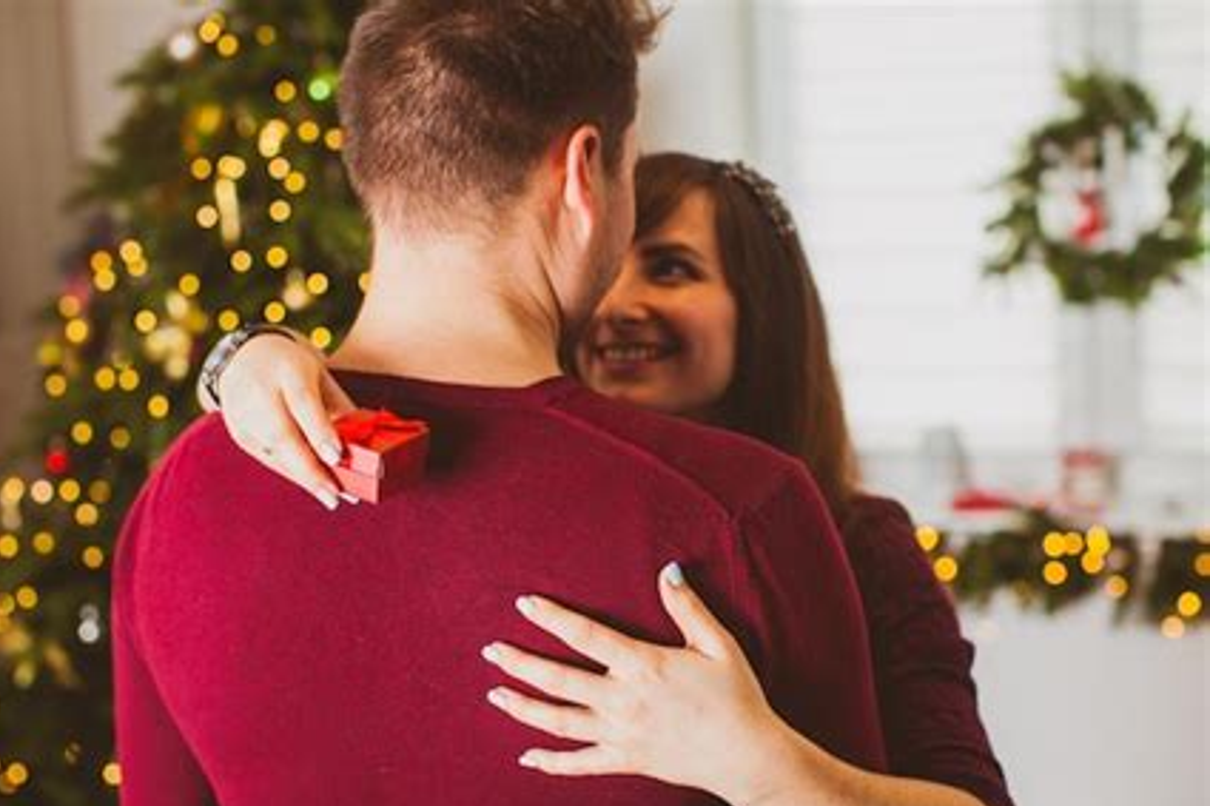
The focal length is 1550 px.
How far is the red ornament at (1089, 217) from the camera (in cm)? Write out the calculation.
Opposite edges: (1096, 187), (1087, 246)
Actual span ≈ 13.5 cm
Apparent span = √((1096 − 1087)² + (246 − 187)²) = 60 px
Depth = focal length × actual span ÷ apparent span = 1550 × 13.5 ÷ 60 = 348.8 cm
